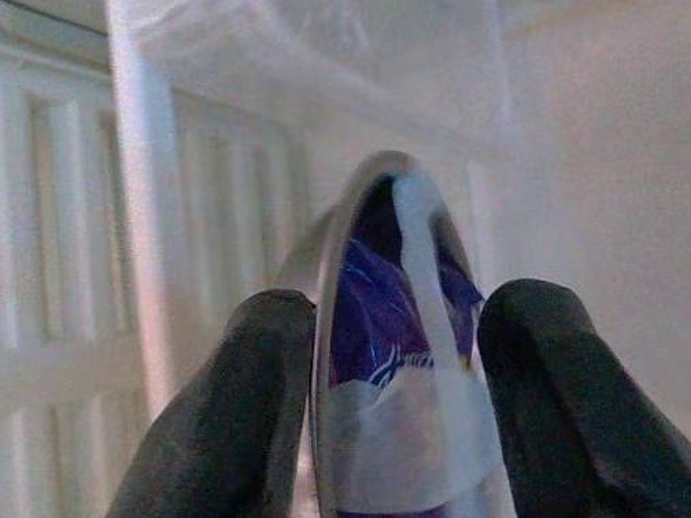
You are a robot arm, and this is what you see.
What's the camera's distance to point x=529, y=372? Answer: ~7.5 centimeters
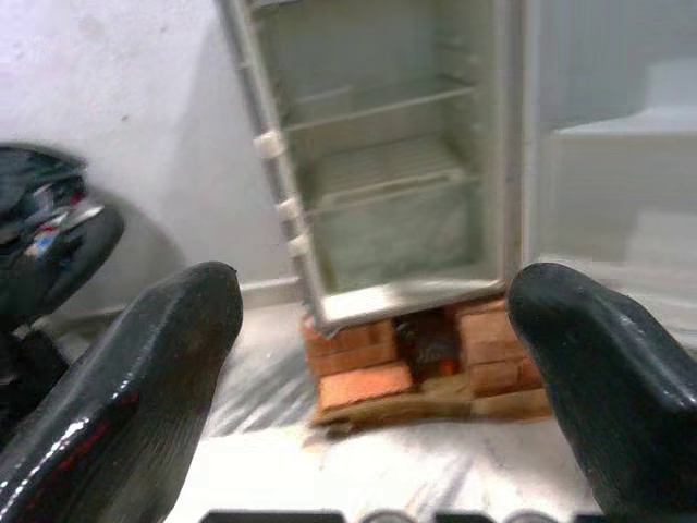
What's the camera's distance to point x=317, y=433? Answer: ~102.6 centimeters
